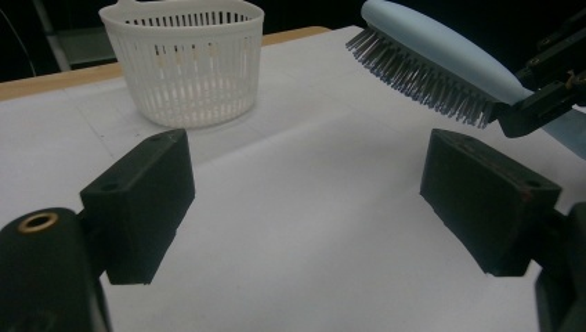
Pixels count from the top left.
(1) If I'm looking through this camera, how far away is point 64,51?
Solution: Around 1.299 m
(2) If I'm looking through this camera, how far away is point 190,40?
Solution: Around 0.232 m
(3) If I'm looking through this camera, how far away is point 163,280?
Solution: Around 0.170 m
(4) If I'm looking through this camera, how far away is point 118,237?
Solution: Around 0.069 m
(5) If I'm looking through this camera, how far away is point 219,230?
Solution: Around 0.200 m
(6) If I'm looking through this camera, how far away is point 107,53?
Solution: Around 1.417 m
